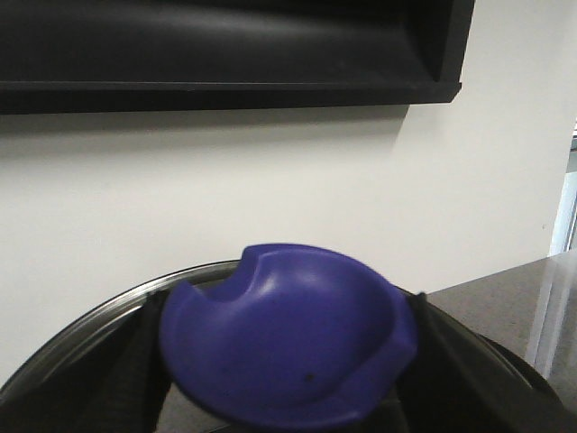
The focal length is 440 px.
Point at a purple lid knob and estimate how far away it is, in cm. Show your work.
Location: (297, 345)
Edges: (160, 337), (416, 337)
Apparent span = 416 - 160 = 256 px
Physical span ~ 5.3 cm
Depth = focal length * physical span / apparent span = 440 * 5.3 / 256 = 9.1 cm
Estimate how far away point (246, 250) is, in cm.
11.8
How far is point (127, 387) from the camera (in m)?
0.075
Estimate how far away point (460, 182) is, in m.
0.646
